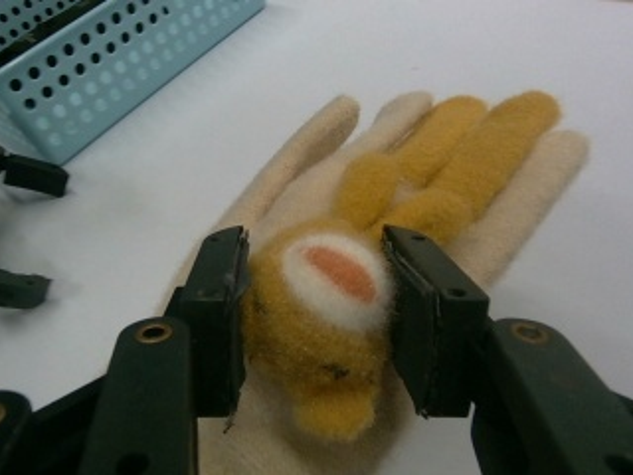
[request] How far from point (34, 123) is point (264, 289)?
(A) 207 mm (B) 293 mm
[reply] B
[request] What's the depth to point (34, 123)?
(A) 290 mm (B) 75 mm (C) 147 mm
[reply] A
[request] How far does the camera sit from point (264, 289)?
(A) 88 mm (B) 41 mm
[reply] A
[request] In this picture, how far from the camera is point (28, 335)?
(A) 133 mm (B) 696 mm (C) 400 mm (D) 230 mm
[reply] D
